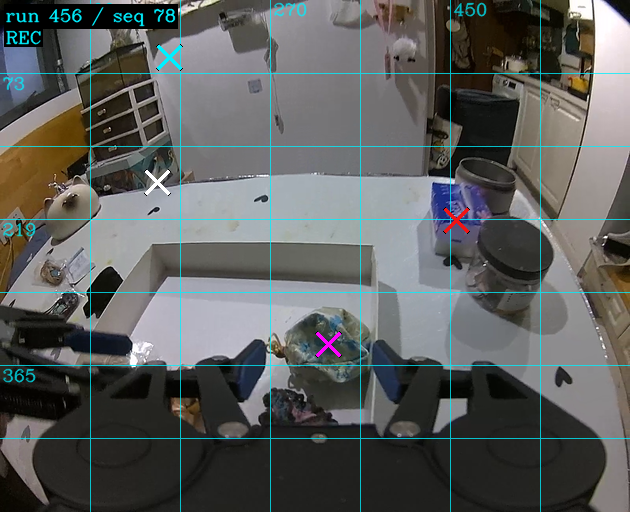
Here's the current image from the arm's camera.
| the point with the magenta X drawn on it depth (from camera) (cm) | 23.8 |
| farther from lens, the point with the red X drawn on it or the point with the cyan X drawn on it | point with the cyan X drawn on it |
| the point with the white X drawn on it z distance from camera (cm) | 112.9 |
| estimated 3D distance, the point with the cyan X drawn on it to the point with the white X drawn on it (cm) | 58.6 |
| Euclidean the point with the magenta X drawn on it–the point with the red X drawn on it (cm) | 23.8 |
